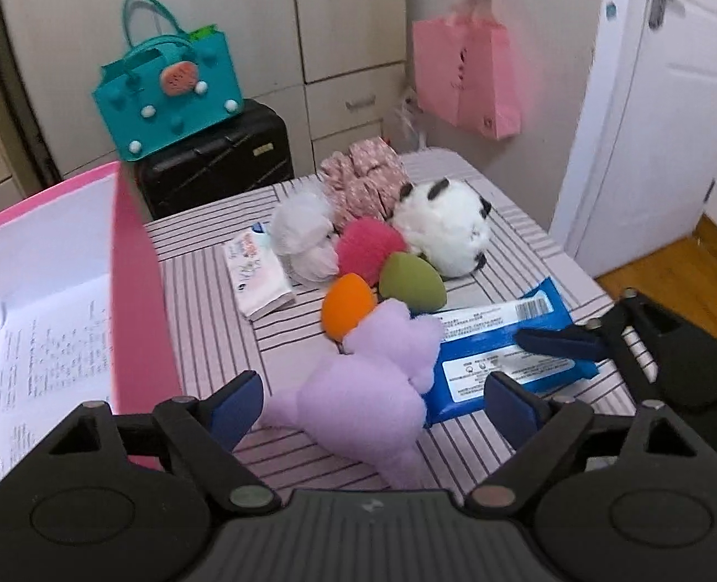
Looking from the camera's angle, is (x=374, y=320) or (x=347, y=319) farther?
(x=347, y=319)

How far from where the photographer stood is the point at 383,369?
0.219m

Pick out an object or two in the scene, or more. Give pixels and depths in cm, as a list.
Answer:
- orange sponge (346,304): 27.0 cm
- purple plush (366,382): 21.3 cm
- pink pompom (369,247): 31.1 cm
- white door (659,105): 70.7 cm
- panda plush (446,221): 29.2 cm
- floral scrunchie (366,175): 36.8 cm

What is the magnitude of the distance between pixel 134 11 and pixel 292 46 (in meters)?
0.424

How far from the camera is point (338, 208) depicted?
0.353 meters

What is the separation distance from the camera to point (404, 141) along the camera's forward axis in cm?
117.7

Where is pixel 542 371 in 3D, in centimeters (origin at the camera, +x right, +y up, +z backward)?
(12.0, -5.3, -24.8)

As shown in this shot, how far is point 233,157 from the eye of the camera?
823 millimetres

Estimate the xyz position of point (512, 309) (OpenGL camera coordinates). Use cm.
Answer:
(10.7, -1.3, -27.3)

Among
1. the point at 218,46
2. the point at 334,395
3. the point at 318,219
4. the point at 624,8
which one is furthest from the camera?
the point at 218,46

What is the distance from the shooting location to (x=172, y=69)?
645mm

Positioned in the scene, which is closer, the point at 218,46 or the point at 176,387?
the point at 176,387

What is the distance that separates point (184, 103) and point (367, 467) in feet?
2.575

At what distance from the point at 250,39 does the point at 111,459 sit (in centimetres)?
104.3

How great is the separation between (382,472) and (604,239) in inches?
41.99

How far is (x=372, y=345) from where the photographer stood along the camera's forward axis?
0.763ft

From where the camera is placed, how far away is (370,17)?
961mm

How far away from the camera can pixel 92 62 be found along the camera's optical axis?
67.6cm
